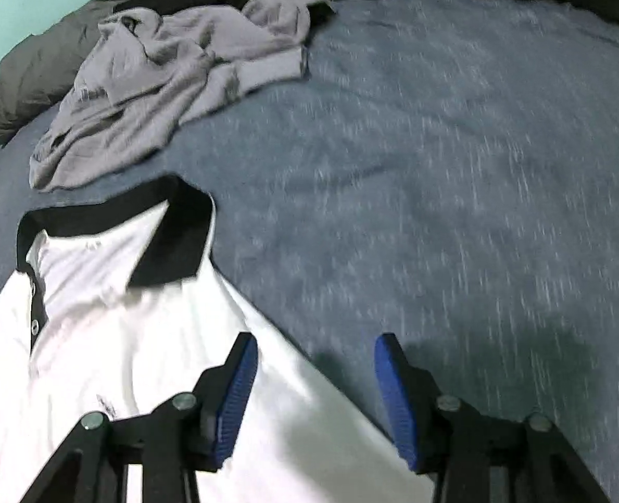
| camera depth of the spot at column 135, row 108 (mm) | 340 |
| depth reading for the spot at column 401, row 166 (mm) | 209 |
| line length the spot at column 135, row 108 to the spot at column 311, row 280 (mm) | 342 |
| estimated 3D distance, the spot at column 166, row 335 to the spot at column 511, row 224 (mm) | 222 |
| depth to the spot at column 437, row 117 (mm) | 225 |
